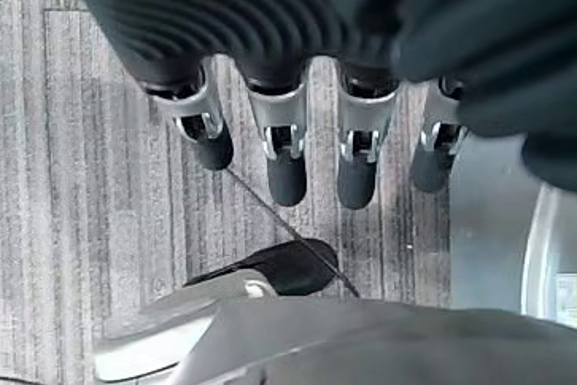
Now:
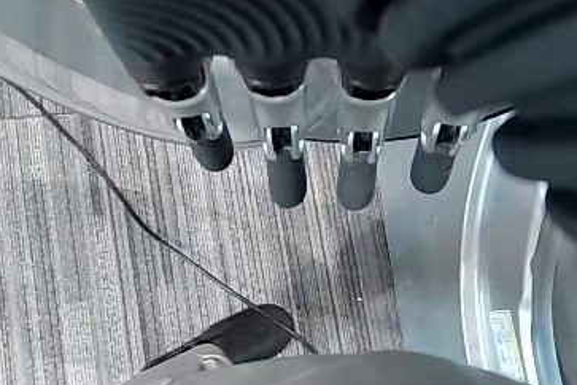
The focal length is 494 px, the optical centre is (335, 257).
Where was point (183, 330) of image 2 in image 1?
[227, 252]
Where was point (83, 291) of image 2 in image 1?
[133, 200]
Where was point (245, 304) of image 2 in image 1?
[292, 236]
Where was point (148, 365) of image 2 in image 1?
[190, 281]
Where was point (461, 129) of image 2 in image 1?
on the gripper
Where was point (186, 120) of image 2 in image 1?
on the gripper
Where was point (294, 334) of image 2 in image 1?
[337, 273]
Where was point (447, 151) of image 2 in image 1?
on the gripper
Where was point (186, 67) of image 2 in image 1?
on the gripper
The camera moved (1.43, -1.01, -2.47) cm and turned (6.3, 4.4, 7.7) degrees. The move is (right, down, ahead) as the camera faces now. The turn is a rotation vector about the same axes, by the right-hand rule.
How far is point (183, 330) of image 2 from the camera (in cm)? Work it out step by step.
Same point in image 1: (227, 252)
Lens distortion: small
With the camera's turn undone = (227, 252) rotated by (-6.3, -4.4, -7.7) degrees = (190, 324)
Parallax in x = 190 − 183 = 7 px, too small to triangulate
Depth by eye ≈ 63.0 cm
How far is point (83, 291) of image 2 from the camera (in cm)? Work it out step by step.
Same point in image 1: (133, 200)
Lens distortion: small
With the camera's turn undone = (133, 200) rotated by (-6.3, -4.4, -7.7) degrees = (86, 284)
Parallax in y = 284 − 291 = -7 px, too small to triangulate
Depth by eye ≈ 61.5 cm
